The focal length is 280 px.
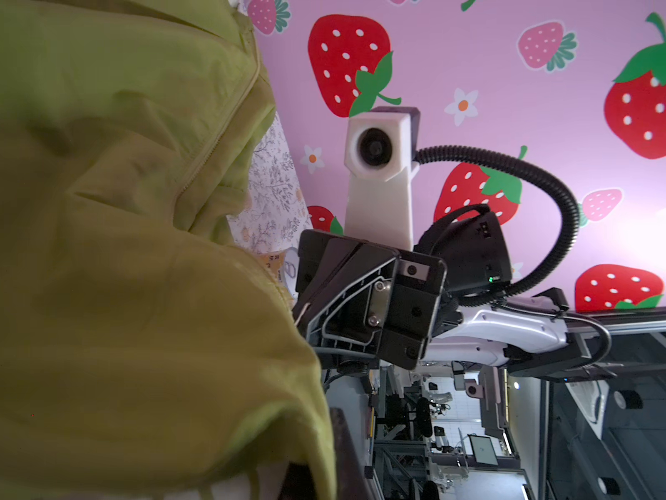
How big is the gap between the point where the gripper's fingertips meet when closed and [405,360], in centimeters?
8.2

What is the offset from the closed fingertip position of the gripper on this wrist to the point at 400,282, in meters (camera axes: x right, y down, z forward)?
(0.042, -0.037, 0.072)

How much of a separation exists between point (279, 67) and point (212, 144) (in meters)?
0.417

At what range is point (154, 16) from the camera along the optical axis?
0.785ft

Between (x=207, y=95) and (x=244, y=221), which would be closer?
(x=207, y=95)

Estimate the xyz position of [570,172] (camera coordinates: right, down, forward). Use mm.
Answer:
(468, -142, 571)

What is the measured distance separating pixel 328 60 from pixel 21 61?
0.528m

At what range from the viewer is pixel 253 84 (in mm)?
332

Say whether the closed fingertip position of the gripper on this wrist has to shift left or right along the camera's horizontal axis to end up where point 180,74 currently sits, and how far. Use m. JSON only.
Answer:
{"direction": "left", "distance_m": 0.131}

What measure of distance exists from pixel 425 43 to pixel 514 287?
511 millimetres

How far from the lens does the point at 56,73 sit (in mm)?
176

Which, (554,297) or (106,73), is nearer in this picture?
(106,73)

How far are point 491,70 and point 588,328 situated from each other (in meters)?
0.439

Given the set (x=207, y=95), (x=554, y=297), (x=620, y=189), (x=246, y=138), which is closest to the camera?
(x=207, y=95)

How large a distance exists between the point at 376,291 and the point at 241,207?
0.246 metres

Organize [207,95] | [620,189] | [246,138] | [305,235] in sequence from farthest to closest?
[620,189] → [246,138] → [207,95] → [305,235]

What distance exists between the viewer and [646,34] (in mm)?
476

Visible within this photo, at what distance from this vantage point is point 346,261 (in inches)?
6.41

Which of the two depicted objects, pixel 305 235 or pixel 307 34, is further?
pixel 307 34

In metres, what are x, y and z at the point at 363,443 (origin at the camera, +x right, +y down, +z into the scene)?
(0.085, 0.510, 0.765)

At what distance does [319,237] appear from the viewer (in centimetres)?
18.7

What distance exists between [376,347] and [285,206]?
422mm

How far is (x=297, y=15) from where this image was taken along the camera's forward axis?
0.569 metres

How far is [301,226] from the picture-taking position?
0.610 m

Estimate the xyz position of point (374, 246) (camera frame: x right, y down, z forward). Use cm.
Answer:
(2.3, -0.1, 15.6)

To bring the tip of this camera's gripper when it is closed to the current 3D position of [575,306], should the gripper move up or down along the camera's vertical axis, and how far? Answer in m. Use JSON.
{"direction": "down", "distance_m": 0.073}

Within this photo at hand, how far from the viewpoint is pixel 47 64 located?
17.1 cm
